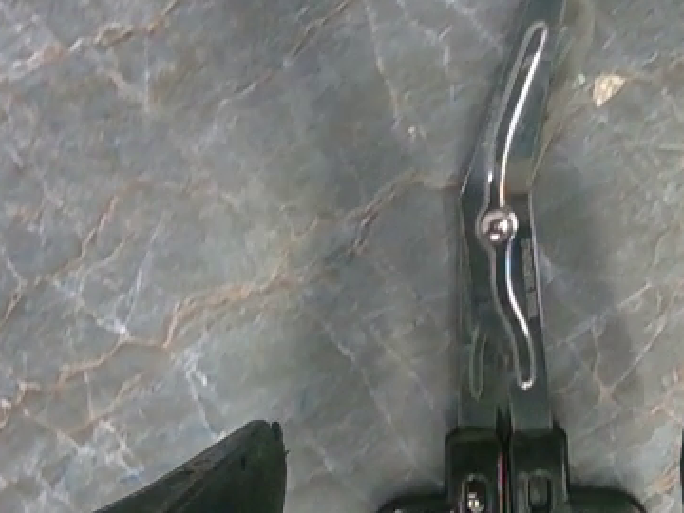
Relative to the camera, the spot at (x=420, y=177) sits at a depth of 0.164 m.
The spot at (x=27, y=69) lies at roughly 0.175 m from the camera.
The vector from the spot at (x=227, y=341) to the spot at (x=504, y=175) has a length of 0.067 m.
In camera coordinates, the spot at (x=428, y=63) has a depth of 0.160 m.
